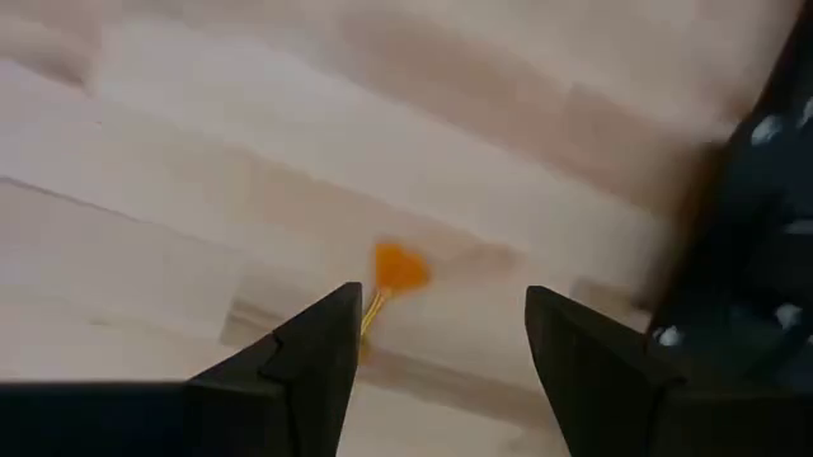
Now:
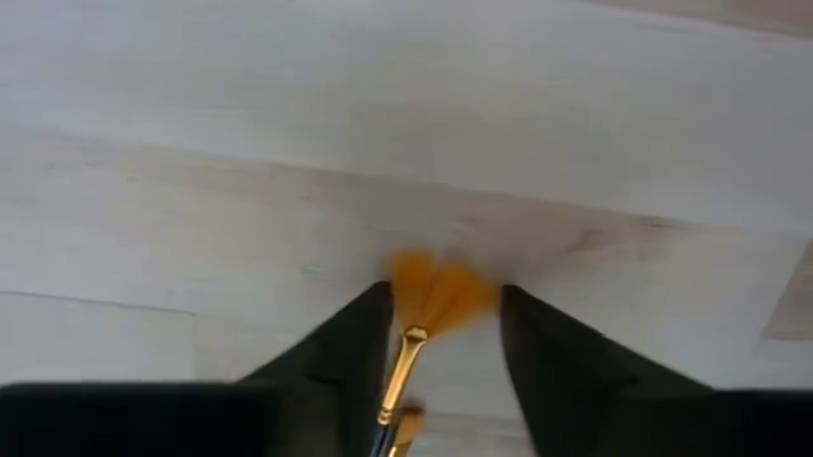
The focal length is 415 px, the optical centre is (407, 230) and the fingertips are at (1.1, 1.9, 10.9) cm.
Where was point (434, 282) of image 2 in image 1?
[402, 262]
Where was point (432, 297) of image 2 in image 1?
[399, 271]
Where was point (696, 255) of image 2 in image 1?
[527, 272]
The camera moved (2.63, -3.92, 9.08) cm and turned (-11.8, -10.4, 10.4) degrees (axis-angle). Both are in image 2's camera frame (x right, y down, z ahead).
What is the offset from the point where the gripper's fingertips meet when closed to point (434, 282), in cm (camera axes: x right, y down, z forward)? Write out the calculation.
In image 1: (402, 262)
Lens distortion: small
Corrected for the turn = (402, 262) rotated by (11.8, 10.4, -10.4) degrees = (476, 170)
Shift in y = 170 - 282 = -112 px
Pixels from centre = 170 - 230 = -60 px
Depth = (focal length * move down - pixels from centre * move ahead) / shift = (415 * (-3.92) - (-60) * 9.08) / (-112) = (-1626.8 - (-544.8)) / (-112) = -1082 / (-112) = 9.7 cm
Right of the camera = (x - centre x) * depth / focal length = (434 - 407) * 9.7 / 415 = 0.6 cm
Down from the camera = (y - centre y) * depth / focal length = (282 - 230) * 9.7 / 415 = 1.2 cm
Offset = (right, down, depth) - fingertips = (0.6, 1.2, 9.7) - (1.1, 1.9, 10.9) = (-0.5, -0.7, -1.2) cm
Would the fingertips close on that exact spot? maybe
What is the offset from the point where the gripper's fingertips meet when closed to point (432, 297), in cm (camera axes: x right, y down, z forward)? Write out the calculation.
In image 1: (399, 271)
Lens distortion: small
Corrected for the turn = (399, 271) rotated by (11.8, 10.4, -10.4) degrees = (475, 179)
Shift in y = 179 - 297 = -118 px
Pixels from centre = 179 - 230 = -51 px
Depth = (focal length * move down - pixels from centre * move ahead) / shift = (415 * (-3.92) - (-51) * 9.08) / (-118) = (-1626.8 - (-463.08)) / (-118) = -1163.72 / (-118) = 9.9 cm
Right of the camera = (x - centre x) * depth / focal length = (432 - 407) * 9.9 / 415 = 0.6 cm
Down from the camera = (y - centre y) * depth / focal length = (297 - 230) * 9.9 / 415 = 1.6 cm
Offset = (right, down, depth) - fingertips = (0.6, 1.6, 9.9) - (1.1, 1.9, 10.9) = (-0.5, -0.3, -1.0) cm
Would the fingertips close on that exact spot? yes
